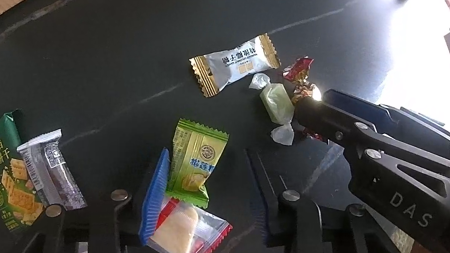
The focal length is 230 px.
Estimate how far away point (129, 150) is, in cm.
12.9
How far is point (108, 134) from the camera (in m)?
0.128
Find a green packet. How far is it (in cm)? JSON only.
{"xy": [199, 145], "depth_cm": 12.8}
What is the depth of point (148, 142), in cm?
13.2
